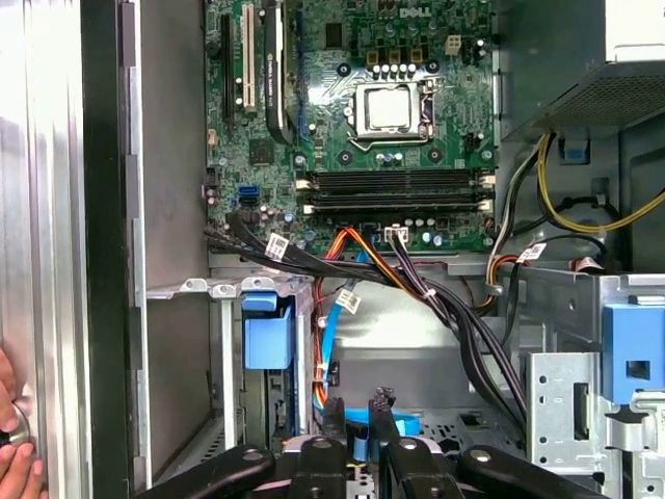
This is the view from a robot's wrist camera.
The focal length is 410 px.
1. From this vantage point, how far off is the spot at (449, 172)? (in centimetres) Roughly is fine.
It's about 34 centimetres away.
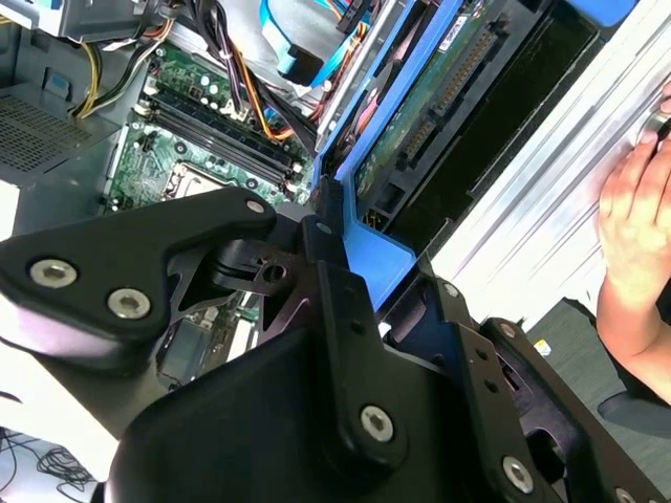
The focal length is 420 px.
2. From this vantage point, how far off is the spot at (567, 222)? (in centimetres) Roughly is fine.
It's about 45 centimetres away.
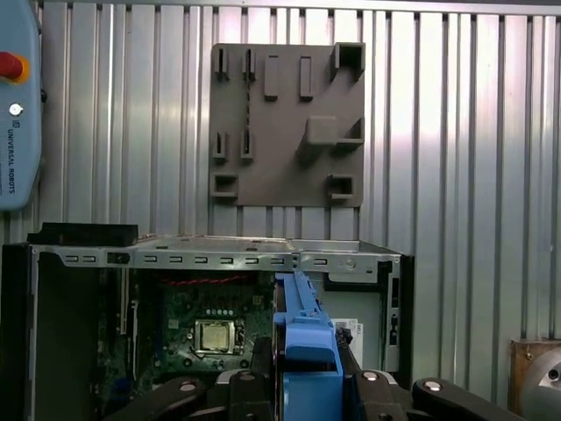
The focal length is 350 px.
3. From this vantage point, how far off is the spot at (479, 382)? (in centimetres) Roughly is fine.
It's about 48 centimetres away.
